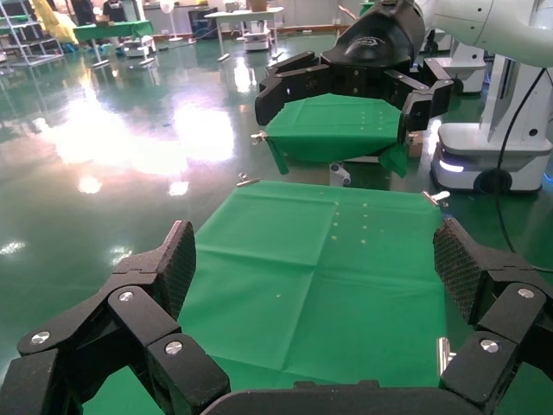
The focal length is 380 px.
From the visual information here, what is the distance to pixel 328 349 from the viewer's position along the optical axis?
65.0cm

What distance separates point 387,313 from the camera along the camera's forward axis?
716 mm

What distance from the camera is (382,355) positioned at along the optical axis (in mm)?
638

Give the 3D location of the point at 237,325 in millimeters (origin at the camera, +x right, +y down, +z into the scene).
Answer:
(-72, 219, 697)

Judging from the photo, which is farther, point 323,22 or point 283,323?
point 323,22

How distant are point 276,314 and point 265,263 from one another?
0.148m

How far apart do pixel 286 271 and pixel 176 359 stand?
0.739 meters

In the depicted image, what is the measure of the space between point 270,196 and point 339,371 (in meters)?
0.559

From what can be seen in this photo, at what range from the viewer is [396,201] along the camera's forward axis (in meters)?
1.046

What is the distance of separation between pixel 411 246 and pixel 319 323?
328 mm

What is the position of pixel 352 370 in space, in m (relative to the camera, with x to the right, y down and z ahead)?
(0.127, 0.271, 0.615)

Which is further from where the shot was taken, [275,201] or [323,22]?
[323,22]

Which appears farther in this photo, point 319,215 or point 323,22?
point 323,22

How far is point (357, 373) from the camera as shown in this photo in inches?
23.99

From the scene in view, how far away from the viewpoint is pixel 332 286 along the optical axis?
0.776 meters

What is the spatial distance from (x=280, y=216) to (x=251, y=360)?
429 mm

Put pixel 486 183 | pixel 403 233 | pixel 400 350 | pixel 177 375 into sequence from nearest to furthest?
pixel 177 375 → pixel 400 350 → pixel 403 233 → pixel 486 183

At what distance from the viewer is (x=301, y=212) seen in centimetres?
100.6

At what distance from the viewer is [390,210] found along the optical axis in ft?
3.324

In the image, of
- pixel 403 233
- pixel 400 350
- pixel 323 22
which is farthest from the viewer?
pixel 323 22

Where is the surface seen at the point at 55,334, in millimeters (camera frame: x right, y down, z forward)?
(-56, 32, 96)

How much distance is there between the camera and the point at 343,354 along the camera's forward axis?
0.641 meters

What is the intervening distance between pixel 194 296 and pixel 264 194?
1.358 feet
